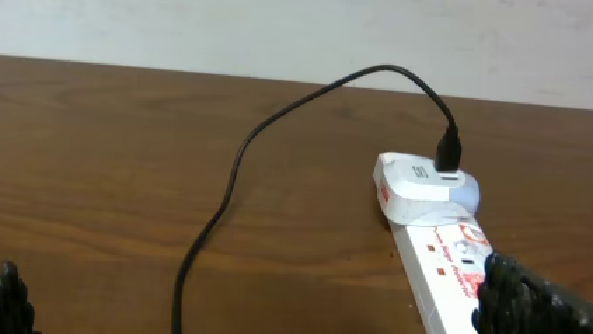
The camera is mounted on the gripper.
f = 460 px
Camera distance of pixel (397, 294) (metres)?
~0.329 m

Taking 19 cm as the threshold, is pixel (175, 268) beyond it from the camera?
yes

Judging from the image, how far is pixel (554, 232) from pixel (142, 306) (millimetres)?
~352 mm

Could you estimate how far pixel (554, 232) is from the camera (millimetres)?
~424 mm

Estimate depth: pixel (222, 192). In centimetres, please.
~39.5 cm

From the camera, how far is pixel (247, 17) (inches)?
~22.4 in

